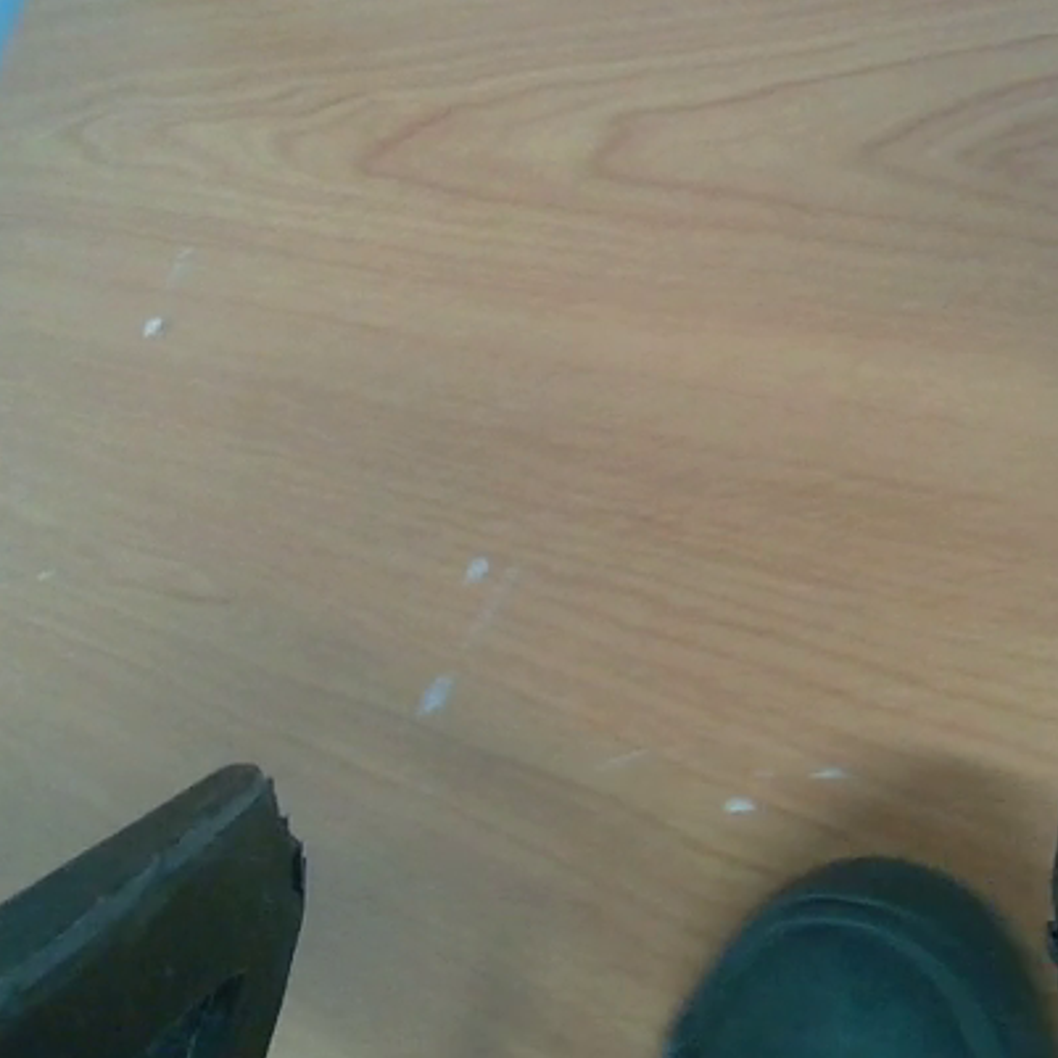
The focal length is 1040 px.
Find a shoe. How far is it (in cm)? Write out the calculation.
Location: (877, 977)
Opposite edges: (705, 973), (1027, 973)
Apparent span = 1027 − 705 = 322 px
Actual span ≈ 6.5 cm
Distance from the camera = focal length × actual span ÷ apparent span = 1040 × 6.5 ÷ 322 = 21.0 cm
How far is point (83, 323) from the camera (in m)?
0.444
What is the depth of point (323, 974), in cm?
29.7
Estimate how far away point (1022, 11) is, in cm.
27.6
